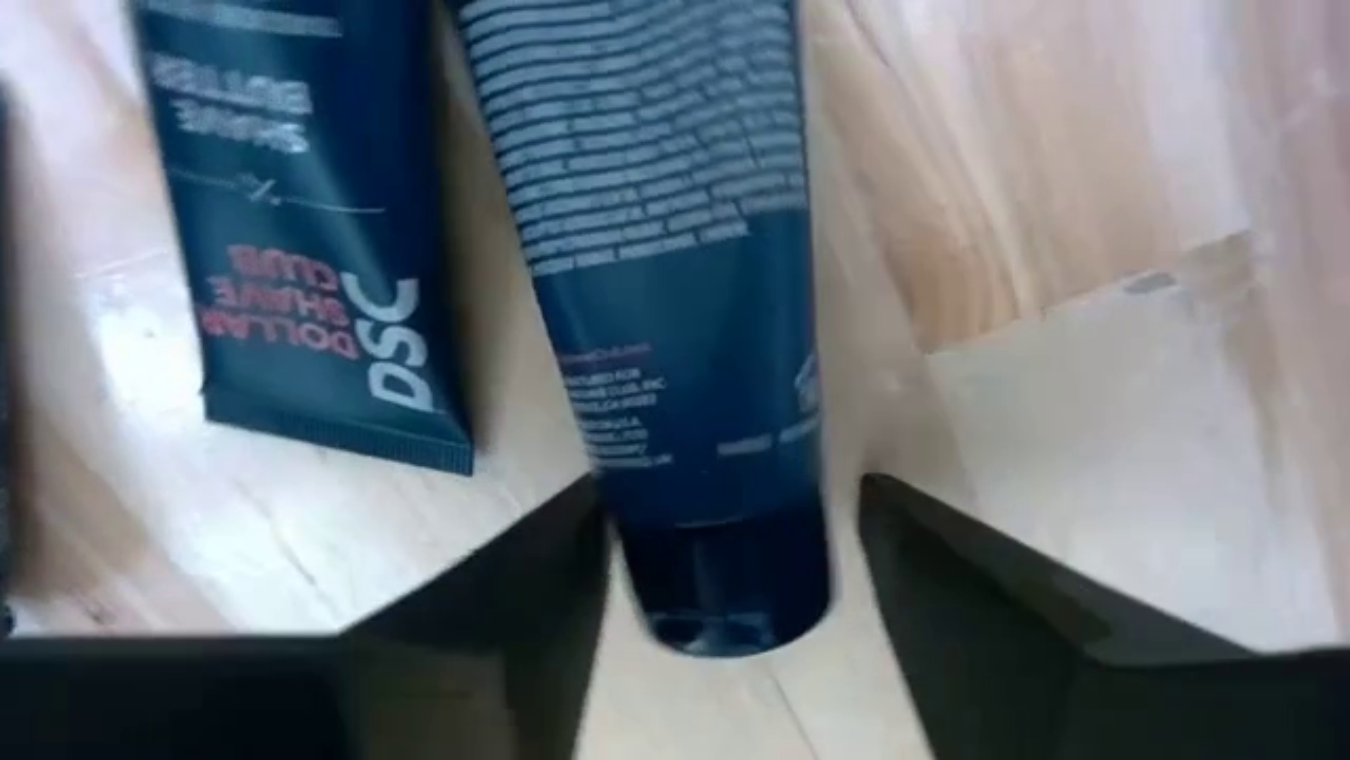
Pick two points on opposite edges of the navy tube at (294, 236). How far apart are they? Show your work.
Actual size ≈ 3.7 cm
Edge pixels: (182, 246), (442, 224)
Size in the image = sqrt((442 - 182)^2 + (246 - 224)^2) = 261 px
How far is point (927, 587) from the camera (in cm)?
8.4
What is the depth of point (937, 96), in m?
0.086
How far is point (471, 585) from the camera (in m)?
0.068
